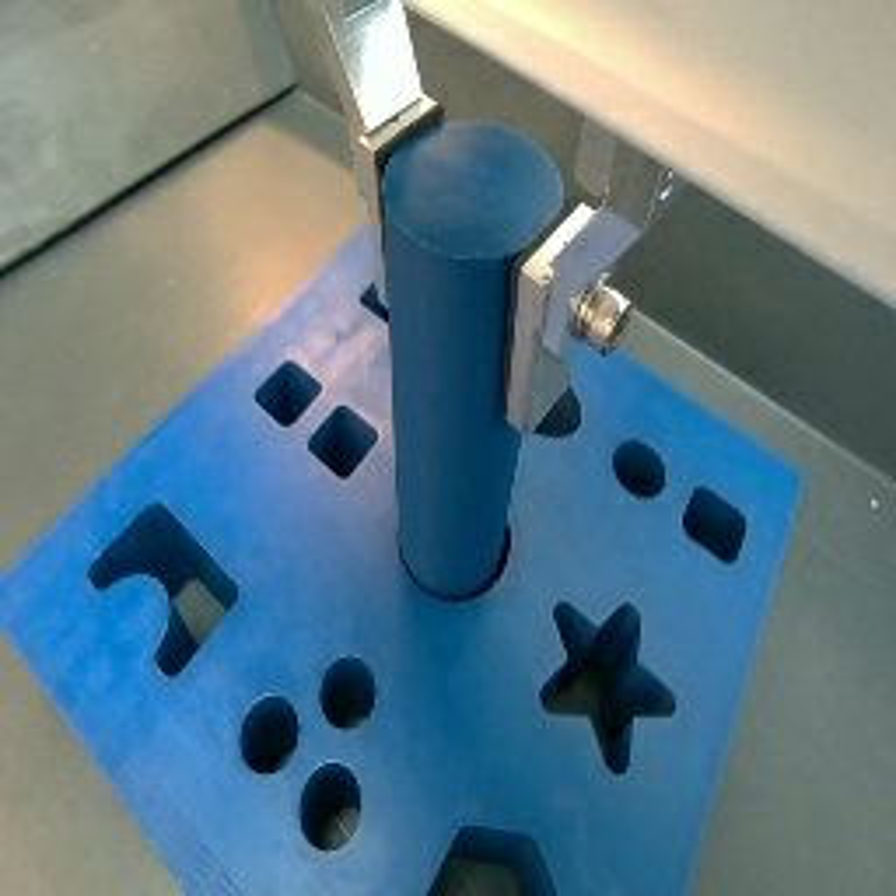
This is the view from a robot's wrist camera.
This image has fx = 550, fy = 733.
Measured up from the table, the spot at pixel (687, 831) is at forty-nine millimetres.
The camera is two hundred thirty-three millimetres above the table.
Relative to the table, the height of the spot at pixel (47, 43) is sixty-six millimetres.
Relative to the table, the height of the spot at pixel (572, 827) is fifty millimetres.
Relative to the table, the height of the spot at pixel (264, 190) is zero millimetres.
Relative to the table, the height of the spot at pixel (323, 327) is fifty-four millimetres.
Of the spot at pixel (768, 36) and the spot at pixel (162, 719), the spot at pixel (162, 719) is lower.
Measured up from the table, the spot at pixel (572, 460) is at fifty-one millimetres.
